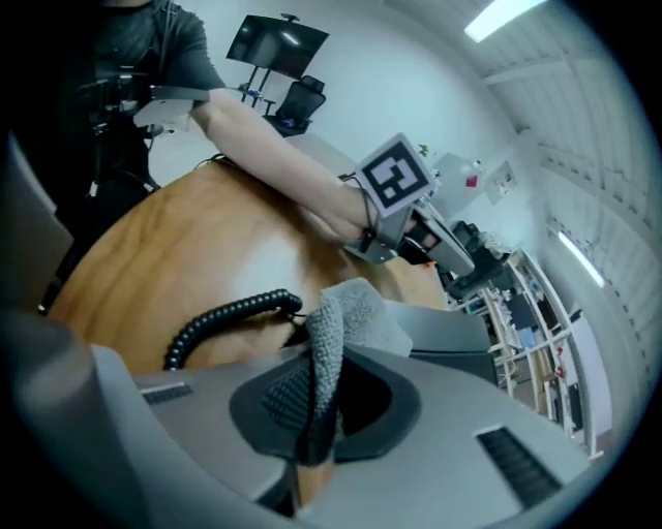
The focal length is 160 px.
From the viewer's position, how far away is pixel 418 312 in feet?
0.451

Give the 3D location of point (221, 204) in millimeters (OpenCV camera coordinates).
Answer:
(-122, -66, 150)

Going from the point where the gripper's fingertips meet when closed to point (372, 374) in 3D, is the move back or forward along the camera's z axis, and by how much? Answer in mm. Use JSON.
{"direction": "back", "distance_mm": 43}

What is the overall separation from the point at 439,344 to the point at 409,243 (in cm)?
12.3

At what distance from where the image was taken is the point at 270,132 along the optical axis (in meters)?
0.170

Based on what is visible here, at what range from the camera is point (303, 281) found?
0.158m

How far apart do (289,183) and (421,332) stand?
8.69 inches

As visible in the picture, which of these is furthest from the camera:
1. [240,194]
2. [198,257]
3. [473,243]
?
[473,243]

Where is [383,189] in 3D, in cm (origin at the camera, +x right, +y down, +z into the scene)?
(5.4, -7.4, 14.7)

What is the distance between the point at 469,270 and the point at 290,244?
9.10 inches

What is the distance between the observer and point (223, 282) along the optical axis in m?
0.113

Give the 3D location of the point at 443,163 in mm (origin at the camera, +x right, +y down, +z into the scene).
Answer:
(1556, -1357, 1653)

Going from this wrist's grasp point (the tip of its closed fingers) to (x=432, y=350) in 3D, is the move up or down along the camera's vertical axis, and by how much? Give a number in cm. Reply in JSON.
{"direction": "down", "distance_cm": 2.6}

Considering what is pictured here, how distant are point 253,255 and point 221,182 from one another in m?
0.121

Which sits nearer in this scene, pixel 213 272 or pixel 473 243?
pixel 213 272

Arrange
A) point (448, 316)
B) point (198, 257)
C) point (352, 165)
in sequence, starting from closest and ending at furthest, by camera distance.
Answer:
point (198, 257) < point (448, 316) < point (352, 165)

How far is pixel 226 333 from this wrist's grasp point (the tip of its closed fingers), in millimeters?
69

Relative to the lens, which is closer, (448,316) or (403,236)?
(448,316)

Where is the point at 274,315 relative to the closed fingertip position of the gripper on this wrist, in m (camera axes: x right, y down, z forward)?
(-0.039, -0.008, 0.015)

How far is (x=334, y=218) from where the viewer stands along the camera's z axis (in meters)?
0.192

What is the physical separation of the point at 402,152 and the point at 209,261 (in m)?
0.203

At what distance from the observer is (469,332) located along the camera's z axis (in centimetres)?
13.1

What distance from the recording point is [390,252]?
0.202 meters

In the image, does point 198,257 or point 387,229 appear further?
point 387,229

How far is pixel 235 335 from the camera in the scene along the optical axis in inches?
3.83

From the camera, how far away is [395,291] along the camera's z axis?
250 millimetres

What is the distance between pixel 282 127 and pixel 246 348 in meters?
2.326
